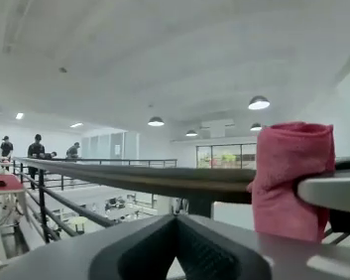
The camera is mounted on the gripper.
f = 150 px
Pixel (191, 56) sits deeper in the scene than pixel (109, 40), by 0.56 meters.
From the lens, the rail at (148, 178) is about 0.39 meters away.
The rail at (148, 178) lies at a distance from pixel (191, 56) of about 3.48 meters.
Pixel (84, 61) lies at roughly 3.03 meters from the camera.
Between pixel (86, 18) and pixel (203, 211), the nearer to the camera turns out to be pixel (203, 211).
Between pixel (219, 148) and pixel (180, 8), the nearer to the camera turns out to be pixel (180, 8).
